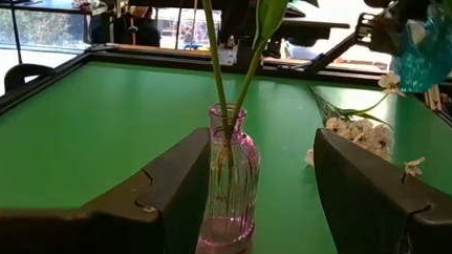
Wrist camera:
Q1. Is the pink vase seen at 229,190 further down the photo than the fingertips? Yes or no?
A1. Yes

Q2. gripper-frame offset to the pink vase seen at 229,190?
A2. Left: 0.5 in; down: 3.9 in; forward: 4.1 in

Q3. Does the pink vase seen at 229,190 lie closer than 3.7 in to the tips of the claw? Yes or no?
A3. No

